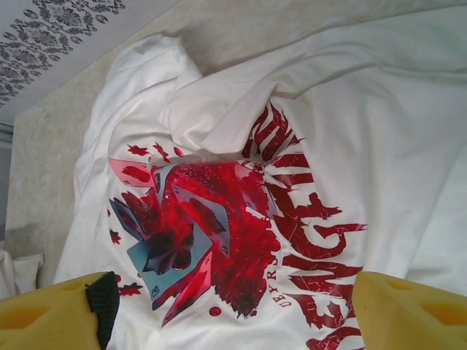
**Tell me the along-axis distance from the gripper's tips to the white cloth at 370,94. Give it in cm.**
14.8

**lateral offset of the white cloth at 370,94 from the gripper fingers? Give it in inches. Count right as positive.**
4.0

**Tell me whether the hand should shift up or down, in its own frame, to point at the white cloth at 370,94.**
up

